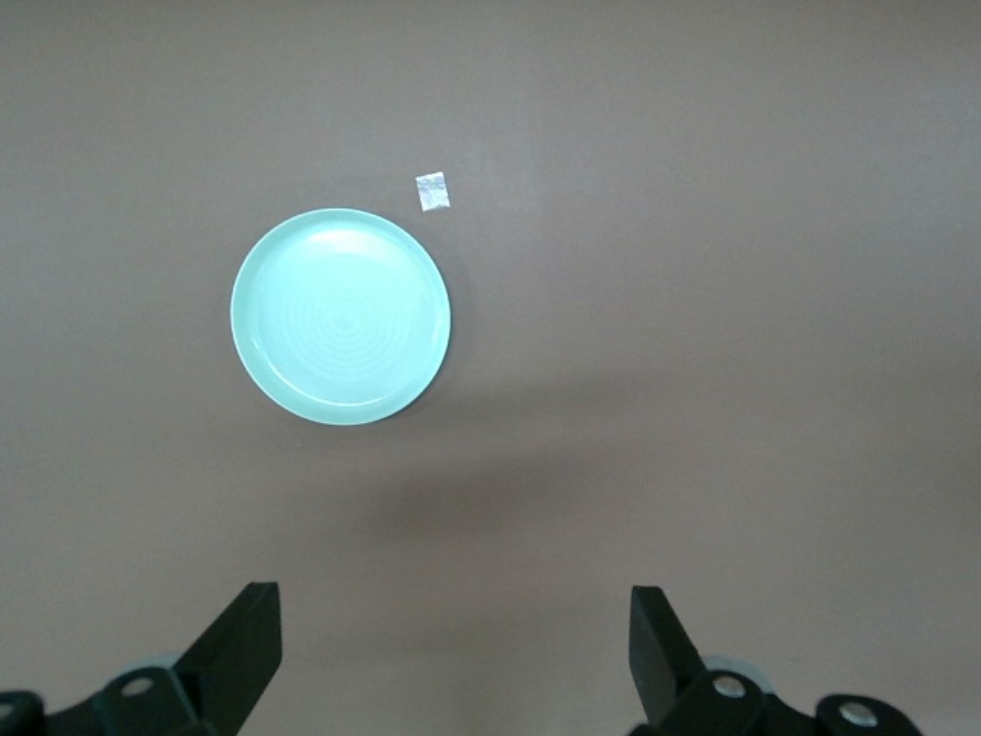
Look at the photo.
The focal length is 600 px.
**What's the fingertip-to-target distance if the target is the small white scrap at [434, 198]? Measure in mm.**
The distance separating the small white scrap at [434, 198] from the fingertips is 409 mm.

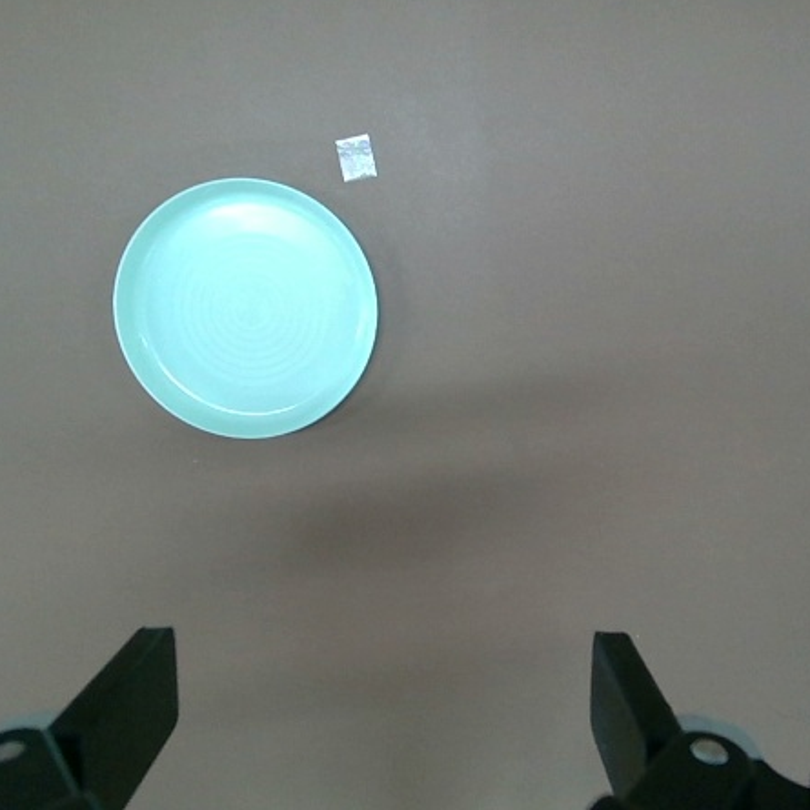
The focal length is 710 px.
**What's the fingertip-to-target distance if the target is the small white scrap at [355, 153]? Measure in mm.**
The distance separating the small white scrap at [355, 153] from the fingertips is 408 mm.

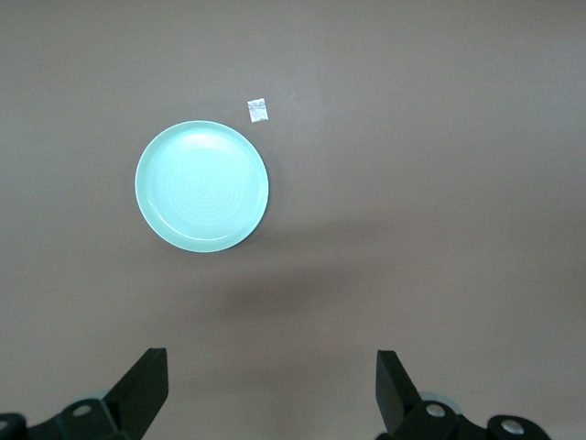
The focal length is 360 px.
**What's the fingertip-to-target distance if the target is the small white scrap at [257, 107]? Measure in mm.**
The distance separating the small white scrap at [257, 107] from the fingertips is 406 mm.

